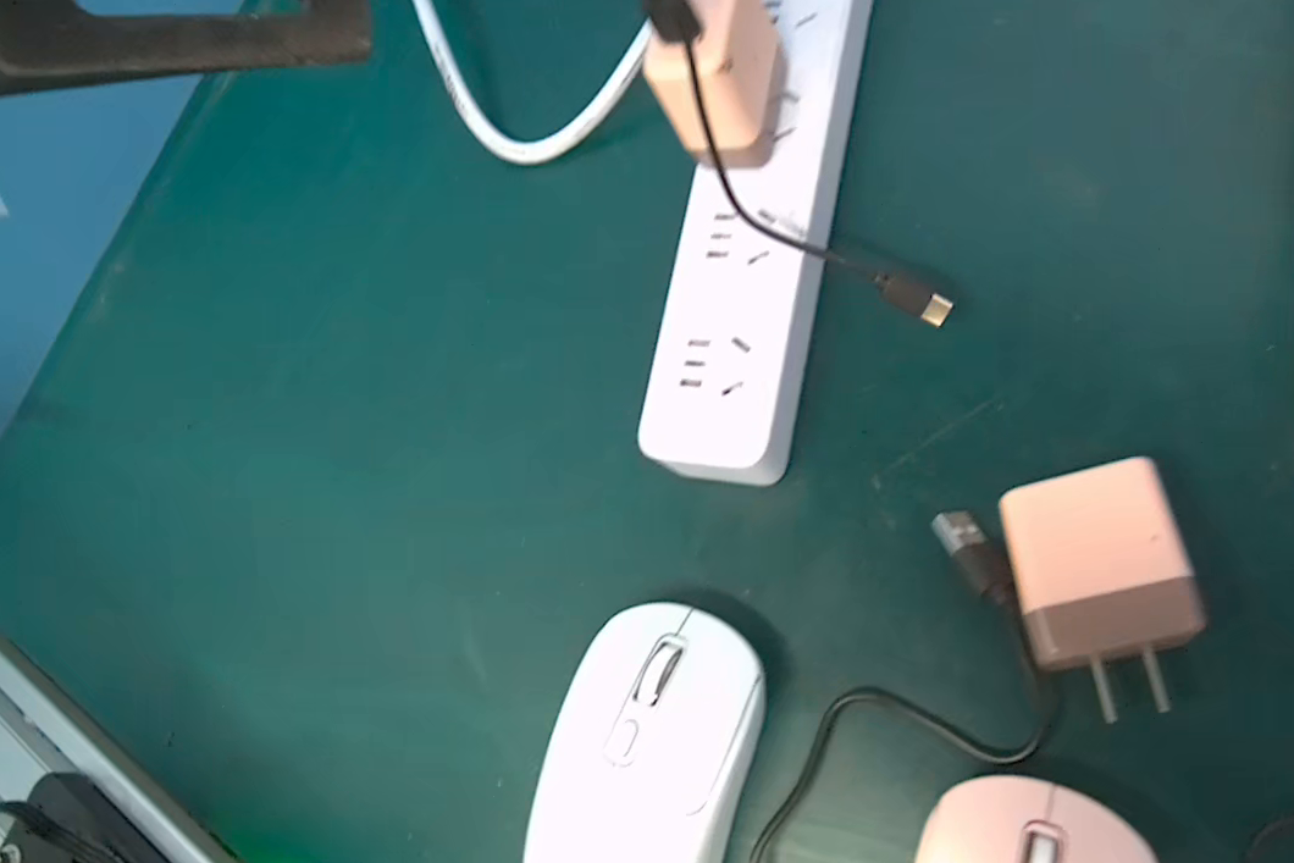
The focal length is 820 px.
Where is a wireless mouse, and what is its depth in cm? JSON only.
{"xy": [665, 701], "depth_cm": 23.9}
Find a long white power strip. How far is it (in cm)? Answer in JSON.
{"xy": [730, 355], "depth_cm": 26.5}
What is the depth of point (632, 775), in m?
0.23
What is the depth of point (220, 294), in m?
0.39
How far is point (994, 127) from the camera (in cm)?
28.6
